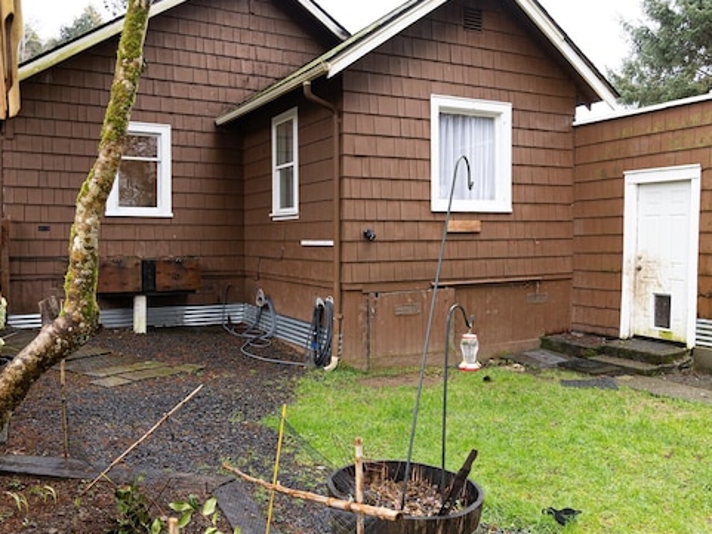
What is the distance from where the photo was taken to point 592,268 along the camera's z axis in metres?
8.14

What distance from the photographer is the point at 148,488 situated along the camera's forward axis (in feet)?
10.4

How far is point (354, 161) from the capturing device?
6.81 m

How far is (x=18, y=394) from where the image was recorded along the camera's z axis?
77.7 inches

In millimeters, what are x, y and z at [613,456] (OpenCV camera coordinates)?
(1715, 1260, 4238)

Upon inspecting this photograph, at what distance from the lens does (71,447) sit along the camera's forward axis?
13.2 feet

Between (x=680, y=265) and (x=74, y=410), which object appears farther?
(x=680, y=265)

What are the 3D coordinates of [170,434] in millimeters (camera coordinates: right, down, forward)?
(-1291, 1165, 4385)

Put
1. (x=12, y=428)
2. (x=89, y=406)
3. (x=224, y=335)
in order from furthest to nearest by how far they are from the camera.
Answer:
(x=224, y=335)
(x=89, y=406)
(x=12, y=428)

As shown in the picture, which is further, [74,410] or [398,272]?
[398,272]

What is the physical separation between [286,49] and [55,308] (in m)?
8.05

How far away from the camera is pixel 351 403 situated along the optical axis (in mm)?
5522

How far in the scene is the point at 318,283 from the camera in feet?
24.1

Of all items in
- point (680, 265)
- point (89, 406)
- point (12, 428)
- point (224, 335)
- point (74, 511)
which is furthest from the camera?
point (224, 335)

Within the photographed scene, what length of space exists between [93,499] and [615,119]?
23.4 feet

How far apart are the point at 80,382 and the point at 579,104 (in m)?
7.20

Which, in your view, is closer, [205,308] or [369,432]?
[369,432]

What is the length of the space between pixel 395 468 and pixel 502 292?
207 inches

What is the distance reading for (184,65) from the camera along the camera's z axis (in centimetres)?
910

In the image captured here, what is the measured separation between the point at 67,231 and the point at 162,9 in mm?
3323

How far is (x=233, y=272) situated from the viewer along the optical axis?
31.8 ft

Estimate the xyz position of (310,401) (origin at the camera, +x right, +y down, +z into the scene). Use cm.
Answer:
(-40, 118, 554)

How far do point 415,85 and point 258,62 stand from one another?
3.46m
